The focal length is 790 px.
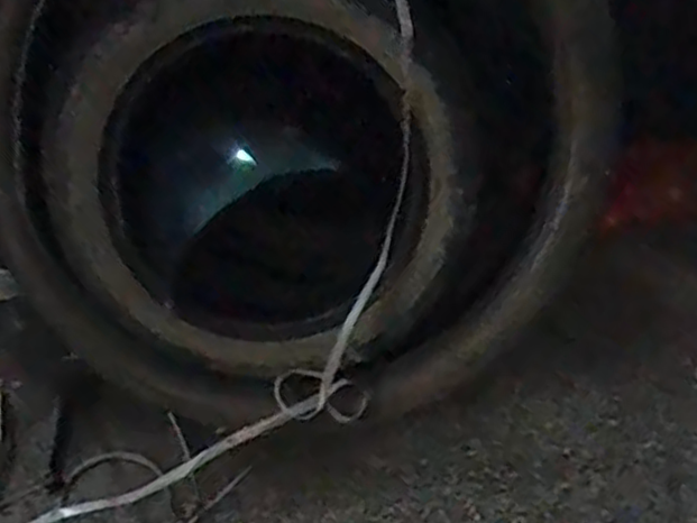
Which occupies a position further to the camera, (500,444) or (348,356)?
(500,444)

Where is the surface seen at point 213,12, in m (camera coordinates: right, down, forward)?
(-0.114, -0.211, 0.663)

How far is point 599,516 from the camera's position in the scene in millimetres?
747

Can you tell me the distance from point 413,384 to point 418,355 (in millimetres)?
30

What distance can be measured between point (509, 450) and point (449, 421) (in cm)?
6.3

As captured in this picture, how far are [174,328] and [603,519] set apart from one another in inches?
17.05

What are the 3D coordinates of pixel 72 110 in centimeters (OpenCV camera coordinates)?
(-22.7, -12.4, 63.5)

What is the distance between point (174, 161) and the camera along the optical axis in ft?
2.174

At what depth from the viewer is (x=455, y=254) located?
68.4cm

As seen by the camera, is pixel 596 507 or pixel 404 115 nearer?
pixel 404 115

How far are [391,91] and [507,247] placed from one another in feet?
0.559

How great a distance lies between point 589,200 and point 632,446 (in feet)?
0.884

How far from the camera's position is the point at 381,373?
0.707 metres

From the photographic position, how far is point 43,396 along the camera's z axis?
75.6 cm

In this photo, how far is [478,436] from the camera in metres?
0.784

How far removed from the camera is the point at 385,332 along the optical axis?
69.3 cm

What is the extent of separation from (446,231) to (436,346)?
0.105m

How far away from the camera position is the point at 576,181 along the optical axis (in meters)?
0.675

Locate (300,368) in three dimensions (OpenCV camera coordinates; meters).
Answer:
(-0.044, 0.096, 0.707)

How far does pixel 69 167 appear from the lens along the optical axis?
0.662m
